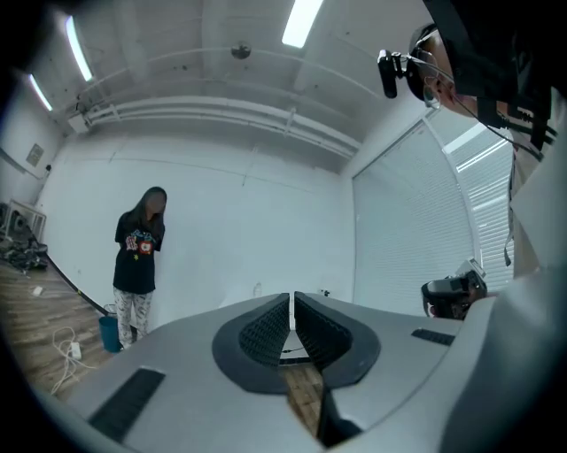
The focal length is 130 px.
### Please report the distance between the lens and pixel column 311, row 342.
I'd say 0.08 m.

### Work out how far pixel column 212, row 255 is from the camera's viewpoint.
It's about 1.28 m away.

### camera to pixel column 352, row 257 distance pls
1.45 m, roughly.

